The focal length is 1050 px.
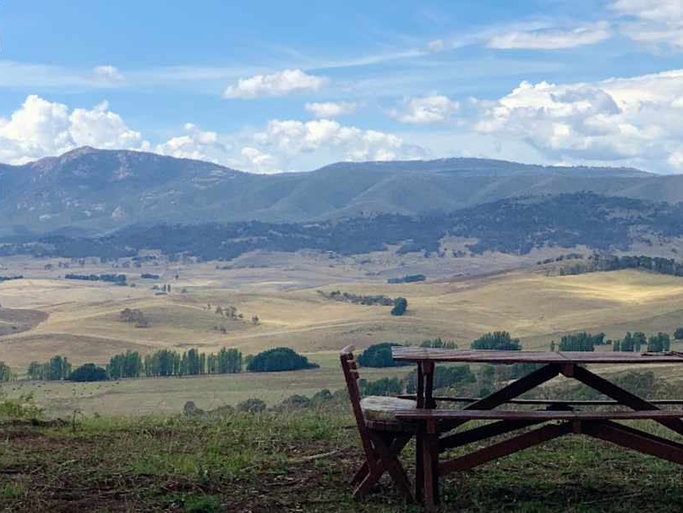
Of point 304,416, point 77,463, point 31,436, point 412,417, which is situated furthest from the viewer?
point 304,416

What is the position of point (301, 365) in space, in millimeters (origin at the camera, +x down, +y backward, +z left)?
(6328, -61039, 2339)

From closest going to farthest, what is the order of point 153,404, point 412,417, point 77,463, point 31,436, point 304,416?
point 412,417 → point 77,463 → point 31,436 → point 304,416 → point 153,404

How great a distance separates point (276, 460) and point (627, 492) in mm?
3203

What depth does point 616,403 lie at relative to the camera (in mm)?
9257

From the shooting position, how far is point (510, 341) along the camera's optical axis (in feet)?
210

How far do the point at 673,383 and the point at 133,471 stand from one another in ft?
51.2

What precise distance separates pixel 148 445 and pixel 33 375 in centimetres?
5077

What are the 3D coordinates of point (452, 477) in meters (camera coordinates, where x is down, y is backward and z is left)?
(1.96, -9.36, -0.99)

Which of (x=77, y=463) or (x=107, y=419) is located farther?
(x=107, y=419)

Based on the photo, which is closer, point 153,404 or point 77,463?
point 77,463

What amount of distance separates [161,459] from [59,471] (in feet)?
3.22

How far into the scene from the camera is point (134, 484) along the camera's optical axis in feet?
28.4

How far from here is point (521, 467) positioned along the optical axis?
9.76 meters

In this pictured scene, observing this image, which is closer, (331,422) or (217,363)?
(331,422)

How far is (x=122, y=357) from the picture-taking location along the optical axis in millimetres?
62534

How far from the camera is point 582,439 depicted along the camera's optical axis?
37.4 ft

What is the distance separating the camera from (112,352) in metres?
74.6

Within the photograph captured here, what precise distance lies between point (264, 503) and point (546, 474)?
9.08ft

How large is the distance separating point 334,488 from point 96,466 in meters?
2.23

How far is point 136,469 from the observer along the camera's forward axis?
29.9ft

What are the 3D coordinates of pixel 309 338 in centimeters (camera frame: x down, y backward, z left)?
(622, -7985, 242)

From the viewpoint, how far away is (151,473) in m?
8.98
